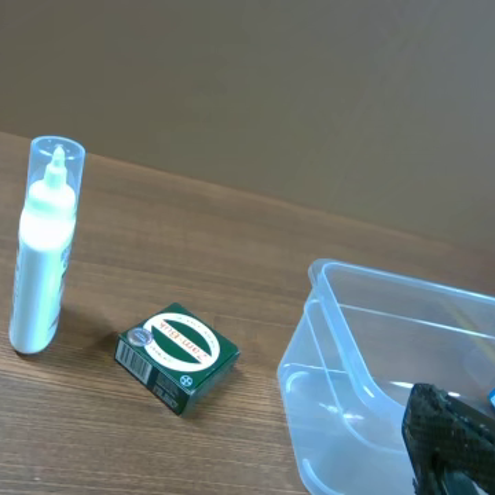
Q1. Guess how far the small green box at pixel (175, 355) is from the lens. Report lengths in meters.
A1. 0.297 m

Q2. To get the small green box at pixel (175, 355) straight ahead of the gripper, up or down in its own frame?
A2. Down

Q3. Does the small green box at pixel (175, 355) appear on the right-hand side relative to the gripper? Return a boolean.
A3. False

